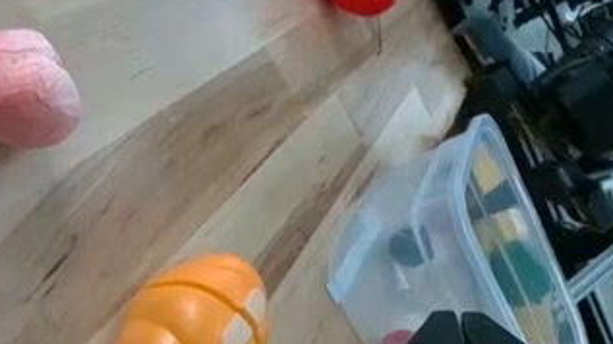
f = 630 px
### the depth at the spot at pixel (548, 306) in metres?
~0.373 meters

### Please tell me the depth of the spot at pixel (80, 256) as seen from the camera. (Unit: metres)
~0.205 meters

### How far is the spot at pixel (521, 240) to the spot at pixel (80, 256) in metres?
~0.260 meters

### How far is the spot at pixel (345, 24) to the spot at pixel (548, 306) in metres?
~0.234 meters

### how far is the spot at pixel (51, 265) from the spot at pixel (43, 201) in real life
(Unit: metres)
~0.020 meters

